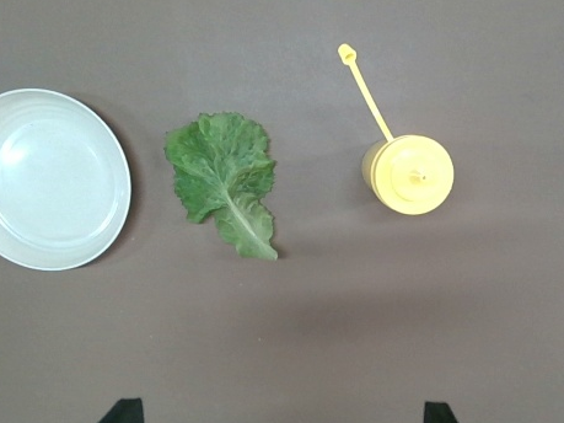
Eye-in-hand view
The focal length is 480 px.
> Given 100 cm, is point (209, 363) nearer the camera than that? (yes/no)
yes
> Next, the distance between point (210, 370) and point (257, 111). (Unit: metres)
around 0.314 m
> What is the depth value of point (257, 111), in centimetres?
around 53.4 cm
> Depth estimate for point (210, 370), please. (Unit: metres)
around 0.580 m
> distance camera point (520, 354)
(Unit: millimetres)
around 536 mm
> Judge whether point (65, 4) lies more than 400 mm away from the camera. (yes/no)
yes
